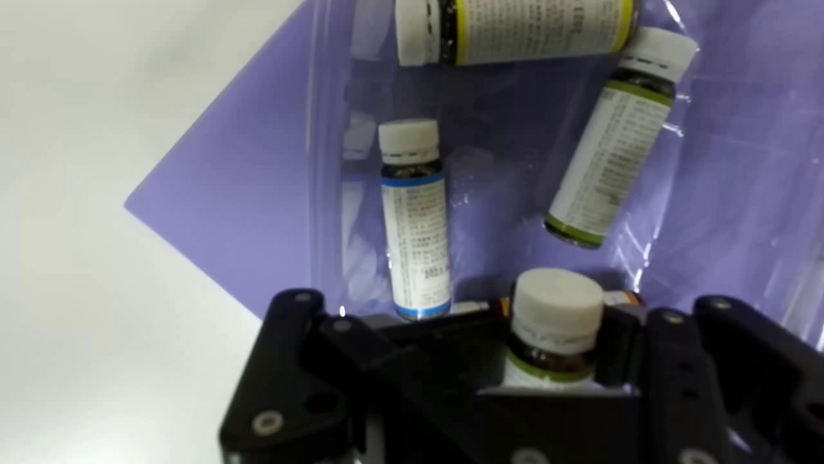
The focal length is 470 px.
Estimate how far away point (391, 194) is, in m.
0.178
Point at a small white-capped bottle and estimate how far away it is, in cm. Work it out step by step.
Position in the image: (413, 182)
Edges: (384, 221), (446, 217)
Span in pixels = √((446 - 384)² + (221 - 217)²) = 62 px
Actual span ≈ 2.4 cm
Depth = focal length × actual span / span in pixels = 470 × 2.4 / 62 = 18.2 cm
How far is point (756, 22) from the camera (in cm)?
17.6
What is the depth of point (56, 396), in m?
0.224
